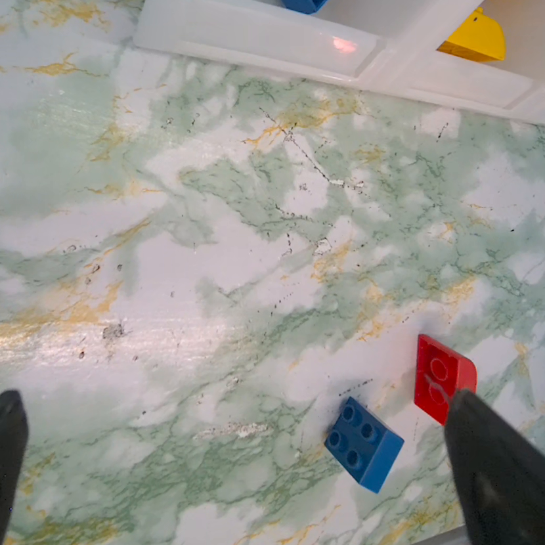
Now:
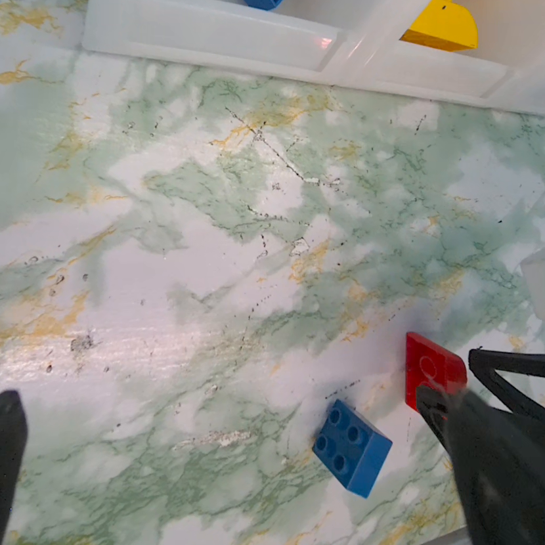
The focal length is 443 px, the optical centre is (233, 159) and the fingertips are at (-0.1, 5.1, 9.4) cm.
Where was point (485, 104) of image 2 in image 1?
[505, 114]
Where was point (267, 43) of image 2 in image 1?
[310, 48]
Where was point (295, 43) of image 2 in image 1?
[336, 49]
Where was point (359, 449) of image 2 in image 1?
[372, 446]
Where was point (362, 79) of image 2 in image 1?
[394, 86]
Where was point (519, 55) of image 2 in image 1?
out of view
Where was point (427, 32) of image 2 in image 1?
[460, 43]
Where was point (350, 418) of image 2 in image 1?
[363, 415]
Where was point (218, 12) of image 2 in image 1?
[267, 16]
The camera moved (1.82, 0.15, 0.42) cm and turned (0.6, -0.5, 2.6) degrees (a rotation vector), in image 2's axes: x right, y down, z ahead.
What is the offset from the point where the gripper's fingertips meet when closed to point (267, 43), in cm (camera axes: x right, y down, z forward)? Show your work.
In image 1: (310, 48)
Lens distortion: small
Corrected for the turn = (310, 48) rotated by (-0.6, 0.5, -2.6) degrees = (309, 49)
Disparity in x = 309 - 267 = 42 px
Pixels from centre = 309 - 233 = 76 px
Depth = (focal length × move right - pixels from centre × move ahead) / disparity = (443 × 1.82 - 76 × 0.42) / 42 = (806.26 - 31.92) / 42 = 774.34 / 42 = 18.4 cm
Right of the camera ≈ 1.4 cm
Down from the camera ≈ -4.5 cm
Offset = (right, down, depth) - fingertips = (1.4, -4.5, 18.4) - (-0.1, 5.1, 9.4) = (1.5, -9.6, 9.0) cm
Is that point where the fingertips would close? no
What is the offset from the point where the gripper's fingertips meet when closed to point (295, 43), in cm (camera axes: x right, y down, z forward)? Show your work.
In image 1: (336, 49)
Lens distortion: small
Corrected for the turn = (336, 49) rotated by (-0.6, 0.5, -2.6) degrees = (335, 49)
Disparity in x = 335 - 295 = 40 px
Pixels from centre = 335 - 233 = 102 px
Depth = (focal length × move right - pixels from centre × move ahead) / disparity = (443 × 1.82 - 102 × 0.42) / 40 = (806.26 - 42.84) / 40 = 763.42 / 40 = 19.1 cm
Right of the camera ≈ 2.6 cm
Down from the camera ≈ -4.7 cm
Offset = (right, down, depth) - fingertips = (2.6, -4.7, 19.1) - (-0.1, 5.1, 9.4) = (2.7, -9.8, 9.7) cm
Is that point where the fingertips would close? no
